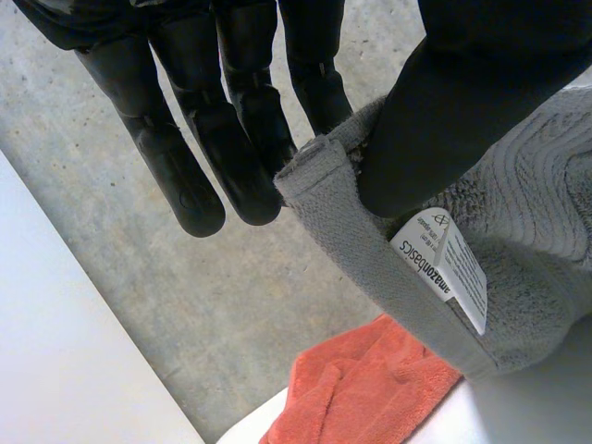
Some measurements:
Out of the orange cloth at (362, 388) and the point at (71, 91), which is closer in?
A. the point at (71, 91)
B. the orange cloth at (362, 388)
B
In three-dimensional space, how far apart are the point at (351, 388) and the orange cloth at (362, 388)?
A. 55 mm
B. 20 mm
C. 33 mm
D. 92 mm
B
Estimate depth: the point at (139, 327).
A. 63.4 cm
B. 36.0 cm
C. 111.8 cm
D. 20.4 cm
A
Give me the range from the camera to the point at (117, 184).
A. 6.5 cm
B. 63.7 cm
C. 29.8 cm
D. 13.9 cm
B
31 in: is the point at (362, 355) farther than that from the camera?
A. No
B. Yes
A
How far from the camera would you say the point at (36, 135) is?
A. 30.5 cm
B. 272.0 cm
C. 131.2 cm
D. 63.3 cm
D
